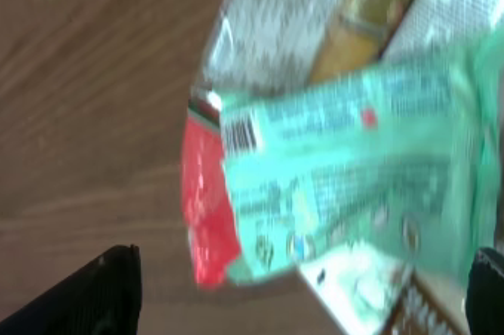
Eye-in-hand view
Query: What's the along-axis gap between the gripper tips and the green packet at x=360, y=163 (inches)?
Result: about 2.6 in
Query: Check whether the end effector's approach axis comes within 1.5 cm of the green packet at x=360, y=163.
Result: no
